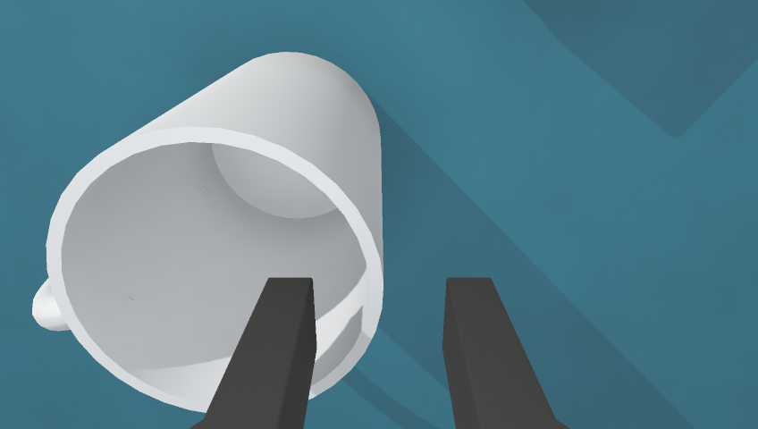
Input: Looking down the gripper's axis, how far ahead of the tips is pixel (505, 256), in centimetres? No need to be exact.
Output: roughly 11 centimetres
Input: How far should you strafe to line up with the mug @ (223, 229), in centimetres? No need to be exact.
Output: 6 centimetres to the left
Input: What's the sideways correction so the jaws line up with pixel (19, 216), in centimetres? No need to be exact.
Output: 16 centimetres to the left
